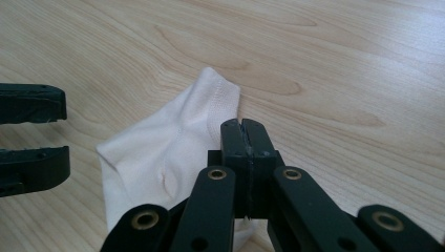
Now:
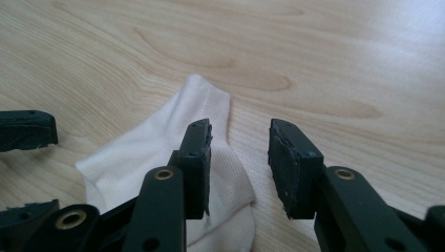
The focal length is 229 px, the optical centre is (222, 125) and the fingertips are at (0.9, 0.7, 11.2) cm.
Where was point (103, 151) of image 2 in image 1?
[122, 136]
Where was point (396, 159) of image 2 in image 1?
[394, 165]
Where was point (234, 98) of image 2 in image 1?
[247, 98]
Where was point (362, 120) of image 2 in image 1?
[365, 128]
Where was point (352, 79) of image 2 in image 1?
[358, 89]
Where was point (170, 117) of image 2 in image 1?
[184, 104]
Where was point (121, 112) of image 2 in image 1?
[138, 103]
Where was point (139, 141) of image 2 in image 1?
[154, 127]
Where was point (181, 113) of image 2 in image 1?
[194, 101]
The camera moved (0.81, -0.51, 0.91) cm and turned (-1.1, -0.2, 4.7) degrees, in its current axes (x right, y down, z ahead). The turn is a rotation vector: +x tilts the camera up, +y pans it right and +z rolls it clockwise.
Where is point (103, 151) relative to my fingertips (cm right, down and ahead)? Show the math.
In image 1: (122, 136)
Lens distortion: small
Without the rotation = (122, 136) rotated by (1.1, 0.2, -4.7) degrees = (124, 140)
Shift in x = 124 − 103 = 21 px
Pixels from centre = 124 − 222 = -98 px
Depth = (focal length × move right − pixels from centre × move ahead) ÷ shift = (229 × 0.81 − (-98) × 0.91) ÷ 21 = (185.49 − (-89.18)) ÷ 21 = 274.67 ÷ 21 = 13.1 cm
Right of the camera = (x − centre x) × depth ÷ focal length = (103 − 222) × 13.1 ÷ 229 = -6.8 cm
Down from the camera = (y − centre y) × depth ÷ focal length = (151 − 125) × 13.1 ÷ 229 = 1.5 cm
From the fingertips = (right, down, depth) − fingertips = (-6.8, 1.5, 13.1) − (0.9, 0.7, 11.2) = (-7.7, 0.8, 1.9) cm
Would closing now pinch that exact spot? no
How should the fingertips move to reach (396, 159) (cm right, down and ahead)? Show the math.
In image 1: (394, 165)
Lens distortion: small
Without the rotation = (394, 165) rotated by (1.1, 0.2, -4.7) degrees = (397, 146)
Shift in y = 146 − 159 = -13 px
Pixels from centre = 146 − 125 = 21 px
Depth = (focal length × move down − pixels from centre × move ahead) ÷ shift = (229 × (-0.51) − 21 × 0.91) ÷ (-13) = (-116.79 − 19.11) ÷ (-13) = -135.9 ÷ (-13) = 10.5 cm
Right of the camera = (x − centre x) × depth ÷ focal length = (396 − 222) × 10.5 ÷ 229 = 8.0 cm
Down from the camera = (y − centre y) × depth ÷ focal length = (159 − 125) × 10.5 ÷ 229 = 1.6 cm
From the fingertips = (right, down, depth) − fingertips = (8.0, 1.6, 10.5) − (0.9, 0.7, 11.2) = (7.1, 0.9, -0.7) cm
Would closing now pinch that exact spot? no
